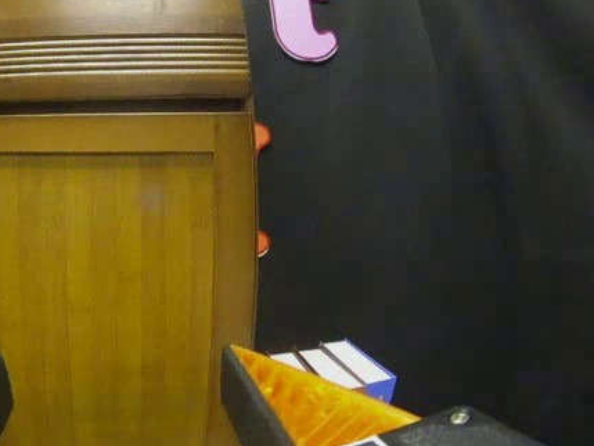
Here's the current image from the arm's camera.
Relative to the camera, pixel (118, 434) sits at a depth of 35.1 cm.
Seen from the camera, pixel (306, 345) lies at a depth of 97.5 cm.
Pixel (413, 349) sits 108.9 cm from the camera.
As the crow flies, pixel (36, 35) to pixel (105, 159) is 14.1 cm.
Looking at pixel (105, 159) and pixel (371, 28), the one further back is pixel (371, 28).
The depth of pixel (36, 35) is 29.1 cm.
